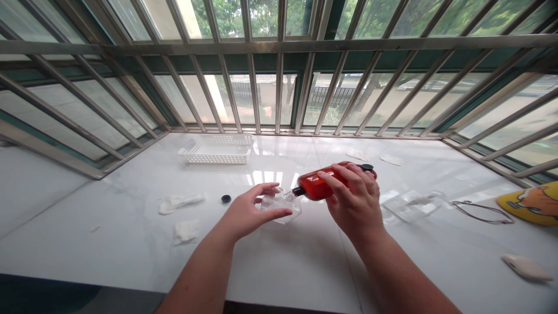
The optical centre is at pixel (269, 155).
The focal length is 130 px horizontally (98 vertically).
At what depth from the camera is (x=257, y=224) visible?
0.802 ft

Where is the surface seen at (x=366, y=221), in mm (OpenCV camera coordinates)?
(158, 143, 220)

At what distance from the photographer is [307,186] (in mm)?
266

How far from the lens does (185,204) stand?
38.7cm

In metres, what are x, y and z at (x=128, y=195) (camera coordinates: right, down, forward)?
(-0.448, 0.169, 0.426)

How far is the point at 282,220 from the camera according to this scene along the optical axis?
0.987 ft

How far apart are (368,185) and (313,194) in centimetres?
9.7

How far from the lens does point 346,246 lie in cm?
30.0

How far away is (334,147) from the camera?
28.18 inches

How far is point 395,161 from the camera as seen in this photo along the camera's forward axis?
1.709 ft

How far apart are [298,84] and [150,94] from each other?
26.80 inches

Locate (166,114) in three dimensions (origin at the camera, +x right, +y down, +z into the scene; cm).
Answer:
(-56.8, -29.6, 73.5)

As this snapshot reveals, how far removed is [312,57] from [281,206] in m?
0.585

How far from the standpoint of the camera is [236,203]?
0.269 m

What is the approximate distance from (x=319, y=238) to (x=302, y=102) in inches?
23.27

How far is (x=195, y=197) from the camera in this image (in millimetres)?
389
